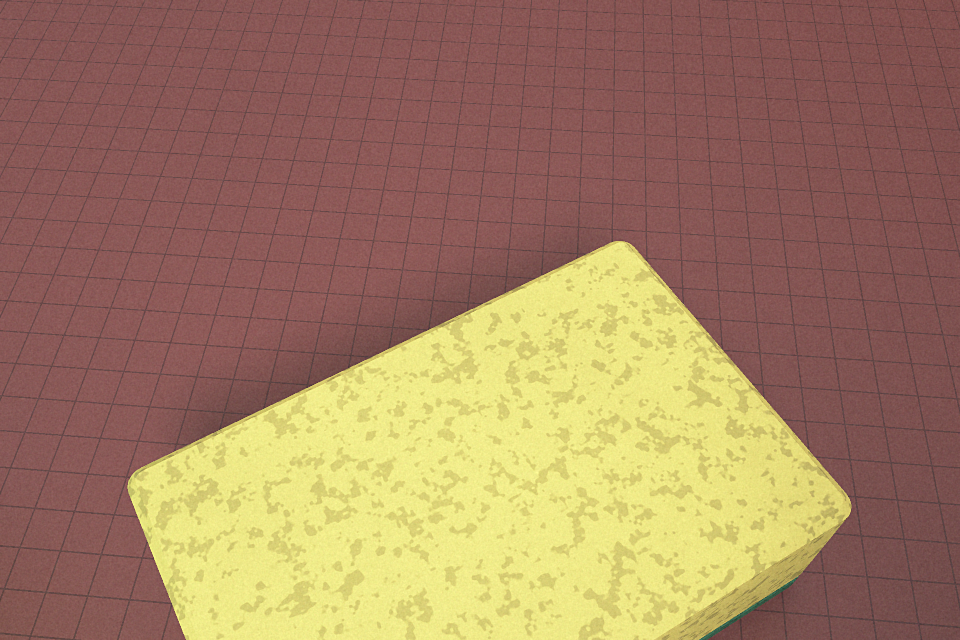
more distant of the sponge at (500, 483) / pixel (717, 113): Pixel (717, 113)
distance camera to pixel (347, 455): 170 millimetres
camera range to pixel (452, 635): 152 millimetres
pixel (754, 368) z distance from camera: 226 millimetres
